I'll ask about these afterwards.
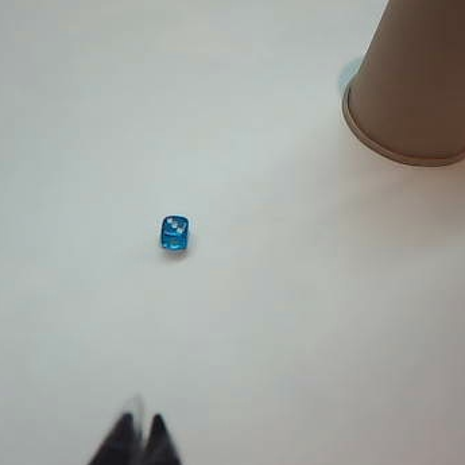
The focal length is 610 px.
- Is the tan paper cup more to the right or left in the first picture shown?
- Right
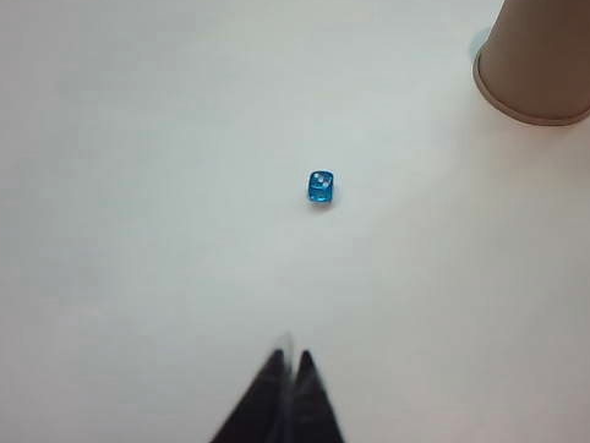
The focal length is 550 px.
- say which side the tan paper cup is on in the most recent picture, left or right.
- Right
